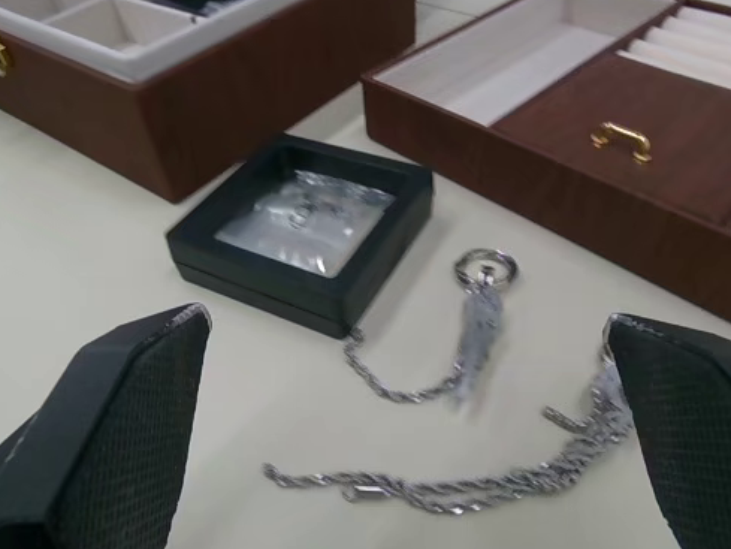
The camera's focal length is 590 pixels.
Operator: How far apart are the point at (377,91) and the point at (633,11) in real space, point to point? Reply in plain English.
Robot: It comes to 0.146 metres.
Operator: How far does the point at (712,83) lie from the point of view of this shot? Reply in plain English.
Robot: 0.231 metres, roughly.
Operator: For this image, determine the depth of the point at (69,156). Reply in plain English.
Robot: It's 0.267 metres away.
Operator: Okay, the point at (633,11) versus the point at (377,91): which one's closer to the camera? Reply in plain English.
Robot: The closer one is the point at (377,91).
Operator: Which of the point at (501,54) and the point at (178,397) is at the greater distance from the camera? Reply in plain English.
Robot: The point at (501,54) is further away.
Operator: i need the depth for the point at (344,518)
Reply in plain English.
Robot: It's about 0.141 metres away.
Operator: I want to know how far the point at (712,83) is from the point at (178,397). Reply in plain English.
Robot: Around 0.240 metres, point to point.
